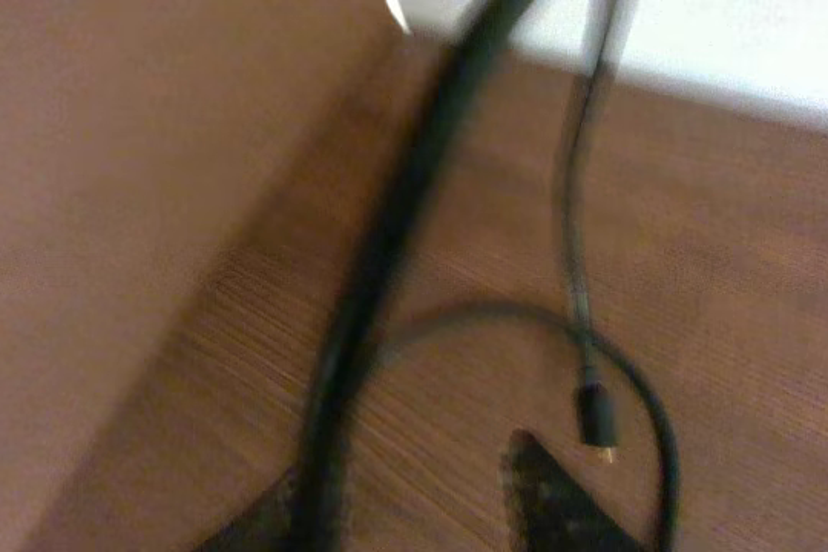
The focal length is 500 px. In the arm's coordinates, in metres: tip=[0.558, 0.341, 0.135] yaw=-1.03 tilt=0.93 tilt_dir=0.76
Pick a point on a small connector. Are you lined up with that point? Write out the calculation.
Small connector: at (594, 404)
Going straight down, the gripper lands at: (528, 486)
Error right in the picture ≈ 0.032 m
Error up in the picture ≈ 0.034 m
Picture right, in the arm's axes = (cos(yaw), sin(yaw)) = (cos(-1.03), sin(-1.03)) = (0.515, -0.857)
Picture up, in the arm's axes = (-sin(yaw), cos(yaw)) = (0.857, 0.515)
Move = error right · picture right + error up · picture up = 0.032 · (0.515, -0.857) + 0.034 · (0.857, 0.515) = (0.046, -0.010) m
Goal = tip + move = (0.558, 0.341) + (0.046, -0.010) = (0.604, 0.331) m
Distance to move = √(0.046² + (-0.010)²) = 0.047 m
Lined up (within 0.02 m)? 0.047 ≥ 0.02, so no
